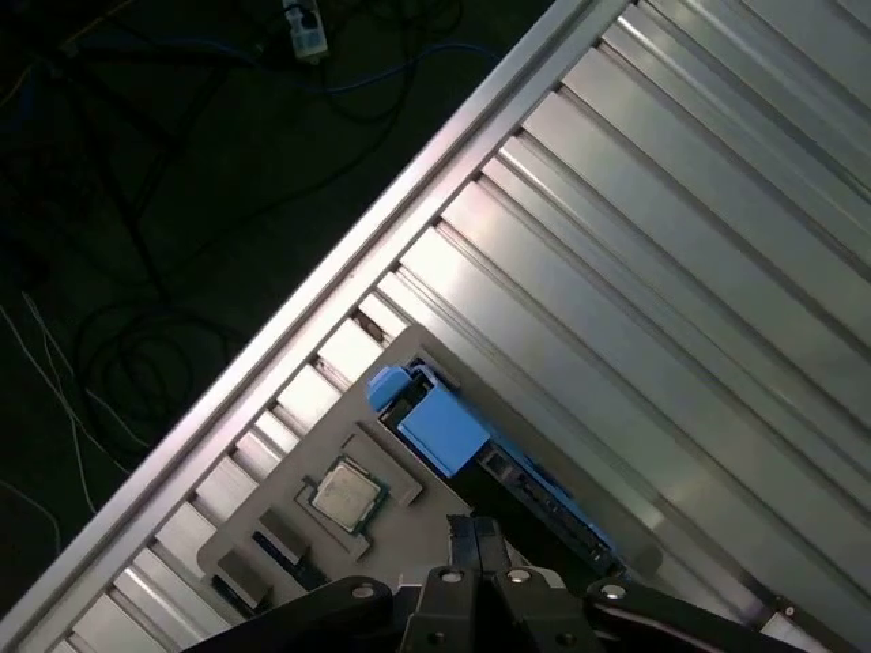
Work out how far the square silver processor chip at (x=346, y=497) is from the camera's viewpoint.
32.5 cm.
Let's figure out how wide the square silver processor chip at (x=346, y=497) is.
3.5 cm.
